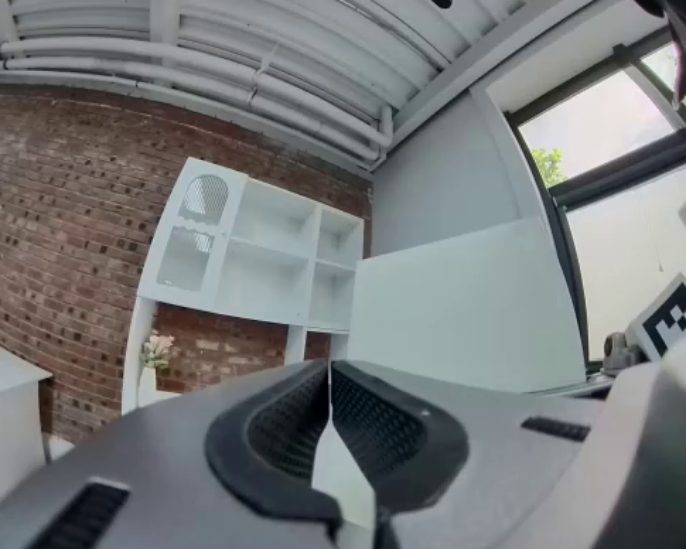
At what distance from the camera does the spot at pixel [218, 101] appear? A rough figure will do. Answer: 105 centimeters.
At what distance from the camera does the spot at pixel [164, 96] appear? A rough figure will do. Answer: 93 centimeters.
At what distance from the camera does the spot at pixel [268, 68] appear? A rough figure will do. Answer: 108 centimeters.
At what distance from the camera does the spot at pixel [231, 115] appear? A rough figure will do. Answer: 120 centimeters.
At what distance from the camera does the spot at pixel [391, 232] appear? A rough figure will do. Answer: 161 centimeters.
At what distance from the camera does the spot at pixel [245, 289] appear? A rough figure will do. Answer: 105 centimeters.
